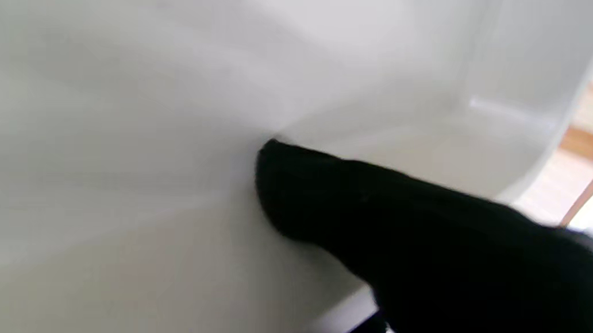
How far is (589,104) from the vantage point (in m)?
0.302

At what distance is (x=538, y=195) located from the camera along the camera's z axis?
0.333m

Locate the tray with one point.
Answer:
(147, 142)

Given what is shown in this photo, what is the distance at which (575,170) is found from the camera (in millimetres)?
307

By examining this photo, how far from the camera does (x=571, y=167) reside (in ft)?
1.018
